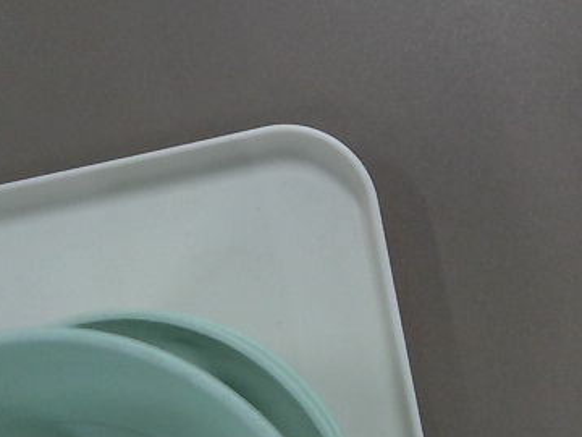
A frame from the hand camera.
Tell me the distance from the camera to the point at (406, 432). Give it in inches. 10.2
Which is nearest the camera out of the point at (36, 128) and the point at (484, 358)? point at (484, 358)
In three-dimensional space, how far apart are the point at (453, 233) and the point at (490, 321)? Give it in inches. 1.3
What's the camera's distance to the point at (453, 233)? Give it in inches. 10.6
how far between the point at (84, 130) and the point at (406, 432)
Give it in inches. 6.6
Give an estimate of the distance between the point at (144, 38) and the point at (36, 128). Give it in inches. 2.2
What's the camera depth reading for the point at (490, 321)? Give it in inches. 10.4
